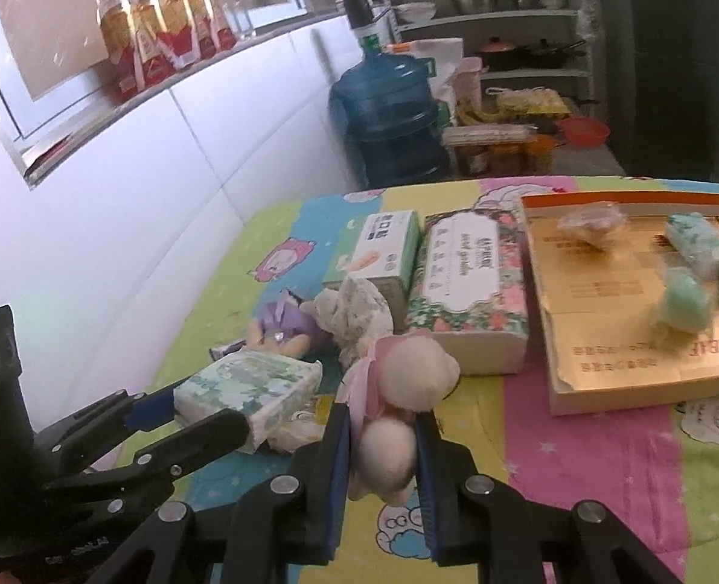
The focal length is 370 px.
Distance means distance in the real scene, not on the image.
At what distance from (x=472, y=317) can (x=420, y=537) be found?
0.148 meters

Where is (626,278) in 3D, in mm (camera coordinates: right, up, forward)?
(234, 16, 266)

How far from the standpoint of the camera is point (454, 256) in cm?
27.5

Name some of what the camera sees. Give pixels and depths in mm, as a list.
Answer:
- flowered tissue pack (463,280): 255 mm
- orange-edged box (563,398): 199 mm

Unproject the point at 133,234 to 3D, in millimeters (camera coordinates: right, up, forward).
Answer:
(-284, 75, 400)

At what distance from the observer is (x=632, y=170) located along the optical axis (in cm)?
153.6

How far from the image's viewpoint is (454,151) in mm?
1001

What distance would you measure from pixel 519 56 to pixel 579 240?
1.825 metres

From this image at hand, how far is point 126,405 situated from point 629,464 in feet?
1.025

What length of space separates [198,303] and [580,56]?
206.4 centimetres

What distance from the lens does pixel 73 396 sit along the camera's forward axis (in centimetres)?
30.1

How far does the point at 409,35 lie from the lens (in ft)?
5.455

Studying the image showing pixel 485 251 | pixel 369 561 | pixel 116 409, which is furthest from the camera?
pixel 485 251

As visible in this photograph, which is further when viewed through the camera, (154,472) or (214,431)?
(214,431)

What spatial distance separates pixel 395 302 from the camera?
0.289m

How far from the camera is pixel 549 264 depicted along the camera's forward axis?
31.0 centimetres

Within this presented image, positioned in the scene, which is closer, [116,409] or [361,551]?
[116,409]

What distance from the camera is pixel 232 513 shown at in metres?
0.070
